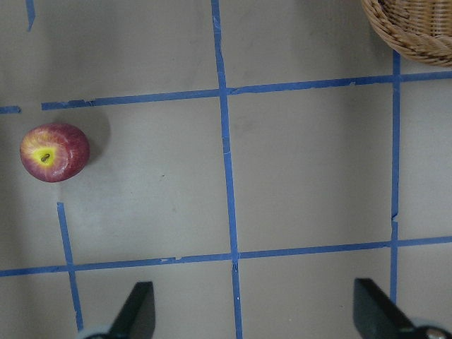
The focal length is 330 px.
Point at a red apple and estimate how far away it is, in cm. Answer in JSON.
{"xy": [54, 148], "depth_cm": 39.4}
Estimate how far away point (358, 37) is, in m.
0.435
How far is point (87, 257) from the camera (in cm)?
48.8
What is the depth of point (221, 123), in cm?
45.4
